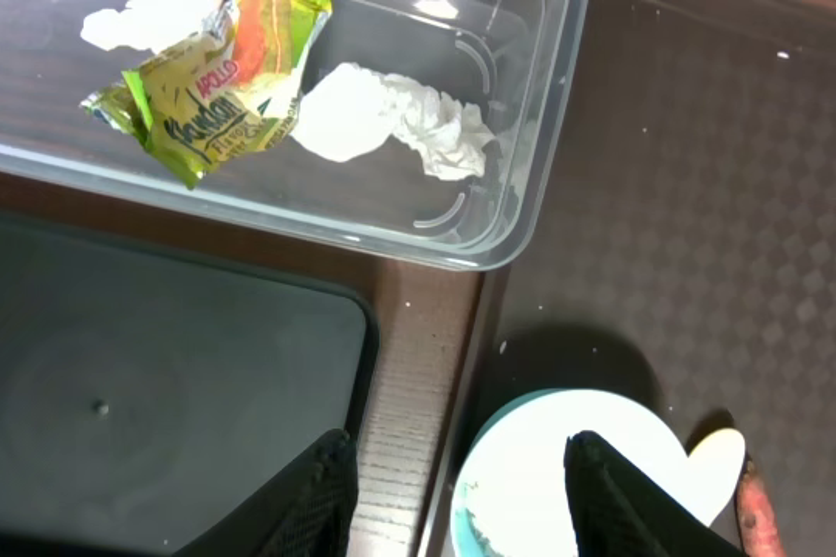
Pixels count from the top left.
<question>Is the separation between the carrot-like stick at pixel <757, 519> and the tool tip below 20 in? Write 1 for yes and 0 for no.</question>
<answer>1</answer>
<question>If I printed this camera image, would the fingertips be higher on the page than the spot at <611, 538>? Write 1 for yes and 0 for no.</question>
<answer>1</answer>
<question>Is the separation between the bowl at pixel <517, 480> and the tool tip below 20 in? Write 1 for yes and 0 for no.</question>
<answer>1</answer>
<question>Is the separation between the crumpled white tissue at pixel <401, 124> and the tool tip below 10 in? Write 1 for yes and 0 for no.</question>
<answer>1</answer>
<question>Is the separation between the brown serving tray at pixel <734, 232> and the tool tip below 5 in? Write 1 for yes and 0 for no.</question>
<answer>0</answer>
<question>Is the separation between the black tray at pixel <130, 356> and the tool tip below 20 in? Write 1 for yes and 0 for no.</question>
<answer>1</answer>
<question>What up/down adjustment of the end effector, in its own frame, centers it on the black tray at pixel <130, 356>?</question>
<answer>down: 3.1 in</answer>
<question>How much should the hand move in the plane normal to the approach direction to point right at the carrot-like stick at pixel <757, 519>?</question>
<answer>right: 6.8 in, then down: 6.9 in</answer>
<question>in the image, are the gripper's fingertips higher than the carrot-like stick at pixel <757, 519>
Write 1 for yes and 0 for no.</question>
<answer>1</answer>
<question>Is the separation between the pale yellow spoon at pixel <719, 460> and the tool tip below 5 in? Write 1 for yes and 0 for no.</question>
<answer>0</answer>
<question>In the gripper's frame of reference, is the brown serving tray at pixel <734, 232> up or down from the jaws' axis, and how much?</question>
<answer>down: 1.3 in</answer>
